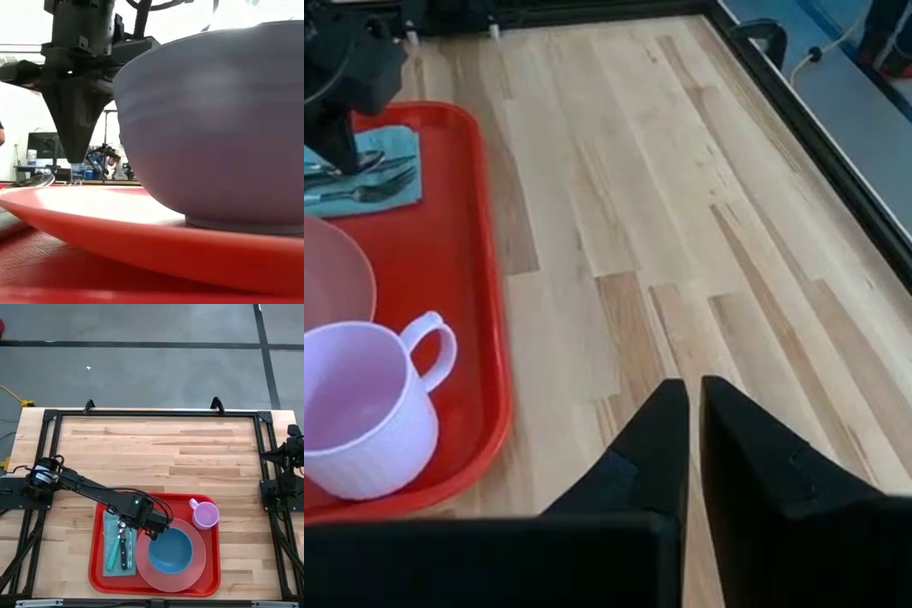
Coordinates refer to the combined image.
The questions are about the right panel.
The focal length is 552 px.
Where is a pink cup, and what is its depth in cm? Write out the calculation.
Position in the image: (348, 414)
Opposite edges: (345, 320), (365, 499)
Size in the image = √((365 - 345)² + (499 - 320)²) = 180 px
True size ≈ 10.8 cm
Depth = focal length × true size / size in the image = 552 × 10.8 / 180 = 33.1 cm
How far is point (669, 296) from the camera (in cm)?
47.8
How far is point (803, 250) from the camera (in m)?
0.522
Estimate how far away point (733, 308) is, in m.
0.474
